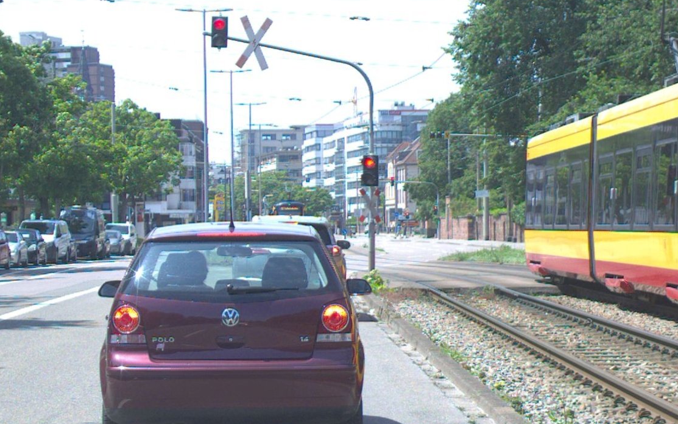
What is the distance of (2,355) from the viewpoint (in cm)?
2286

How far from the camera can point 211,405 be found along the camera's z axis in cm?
1206

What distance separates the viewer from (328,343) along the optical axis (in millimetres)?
12184

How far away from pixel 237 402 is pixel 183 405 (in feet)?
1.06

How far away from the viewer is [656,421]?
53.3ft

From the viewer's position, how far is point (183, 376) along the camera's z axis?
12079 millimetres

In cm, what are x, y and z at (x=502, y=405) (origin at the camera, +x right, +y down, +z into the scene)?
(128, 151, 1640)

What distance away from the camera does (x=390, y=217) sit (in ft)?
163

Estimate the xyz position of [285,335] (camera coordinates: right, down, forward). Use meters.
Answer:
(-0.31, 0.71, 12.11)

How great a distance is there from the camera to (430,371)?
20.9m

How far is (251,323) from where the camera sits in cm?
1209

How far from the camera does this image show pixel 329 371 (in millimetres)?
12180

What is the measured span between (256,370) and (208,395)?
319 millimetres

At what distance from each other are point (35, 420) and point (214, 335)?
3780 mm

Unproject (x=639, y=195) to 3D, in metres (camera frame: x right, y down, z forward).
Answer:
(4.95, -0.26, 34.58)

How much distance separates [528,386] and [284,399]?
22.9ft
